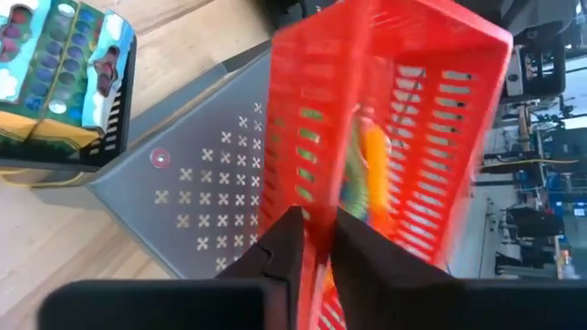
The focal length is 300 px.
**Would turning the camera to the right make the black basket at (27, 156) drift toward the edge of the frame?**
Yes.

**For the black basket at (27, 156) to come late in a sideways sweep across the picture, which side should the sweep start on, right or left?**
Right.

